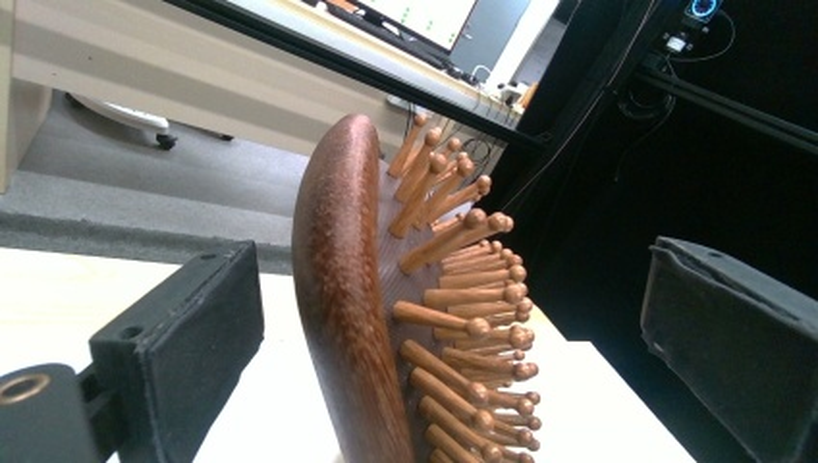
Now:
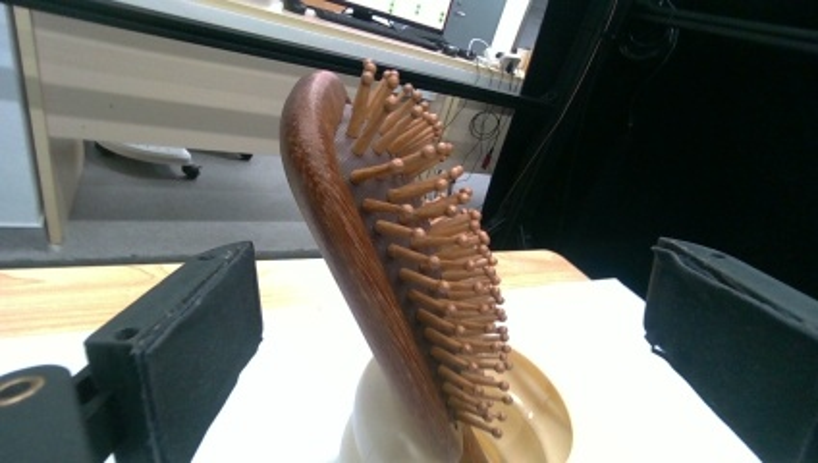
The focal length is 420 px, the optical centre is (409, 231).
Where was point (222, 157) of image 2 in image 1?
[203, 133]
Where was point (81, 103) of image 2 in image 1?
[57, 48]
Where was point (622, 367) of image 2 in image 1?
[591, 446]
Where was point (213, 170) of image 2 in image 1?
[189, 144]
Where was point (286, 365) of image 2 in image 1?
[234, 407]
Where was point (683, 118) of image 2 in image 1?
[667, 184]
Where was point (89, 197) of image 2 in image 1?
[47, 149]
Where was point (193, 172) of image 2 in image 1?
[168, 143]
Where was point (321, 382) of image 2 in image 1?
[271, 434]
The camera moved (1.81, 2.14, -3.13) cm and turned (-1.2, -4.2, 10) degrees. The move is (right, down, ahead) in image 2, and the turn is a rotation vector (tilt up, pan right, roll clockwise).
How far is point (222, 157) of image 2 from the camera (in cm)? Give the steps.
In image 1: (203, 133)
Lens distortion: small
With the camera's turn undone = (203, 133) rotated by (1.2, 4.2, -10) degrees = (225, 161)
Parallax in y = 161 − 157 = 4 px, too small to triangulate
Depth by eye ≈ 194.1 cm
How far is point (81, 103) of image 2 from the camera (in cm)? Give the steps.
In image 1: (57, 48)
Lens distortion: small
With the camera's turn undone = (57, 48) rotated by (1.2, 4.2, -10) degrees = (79, 107)
Parallax in y = 107 − 103 = 4 px, too small to triangulate
Depth by eye ≈ 105.4 cm
